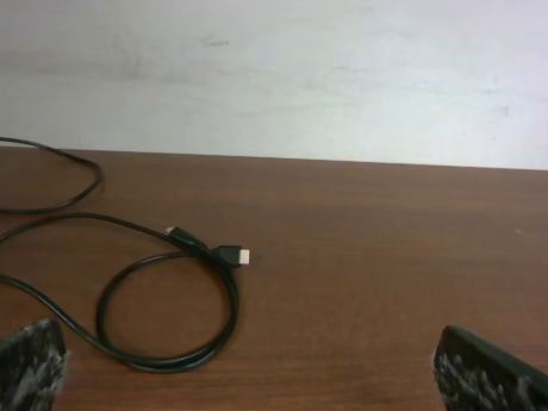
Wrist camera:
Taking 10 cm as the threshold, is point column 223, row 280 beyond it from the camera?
yes
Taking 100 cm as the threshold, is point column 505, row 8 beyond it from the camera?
no
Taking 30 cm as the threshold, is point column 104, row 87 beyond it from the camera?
yes
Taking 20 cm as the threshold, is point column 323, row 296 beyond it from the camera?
yes
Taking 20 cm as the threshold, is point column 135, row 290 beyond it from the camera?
yes
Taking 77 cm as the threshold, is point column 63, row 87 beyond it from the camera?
no
